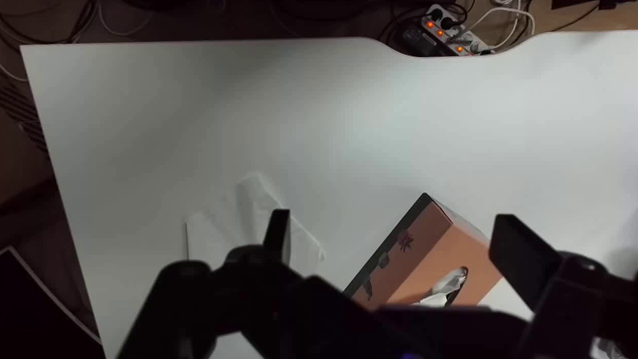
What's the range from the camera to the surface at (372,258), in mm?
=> Roughly 627 millimetres.
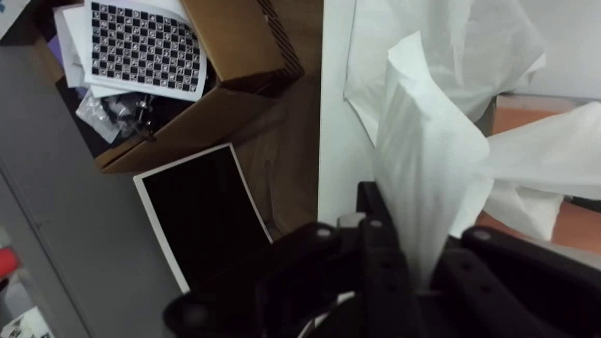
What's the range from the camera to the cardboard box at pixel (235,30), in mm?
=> Roughly 978 millimetres.
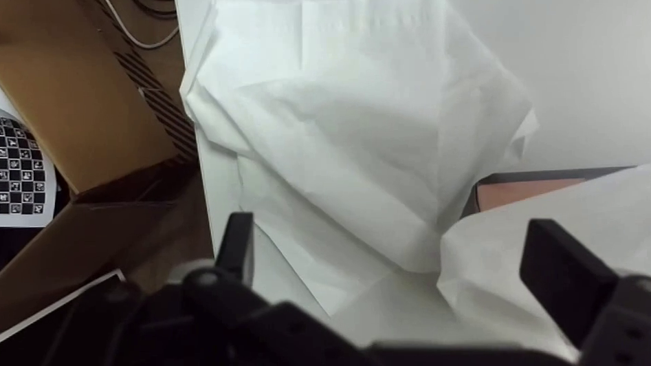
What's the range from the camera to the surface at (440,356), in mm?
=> Roughly 96 millimetres.
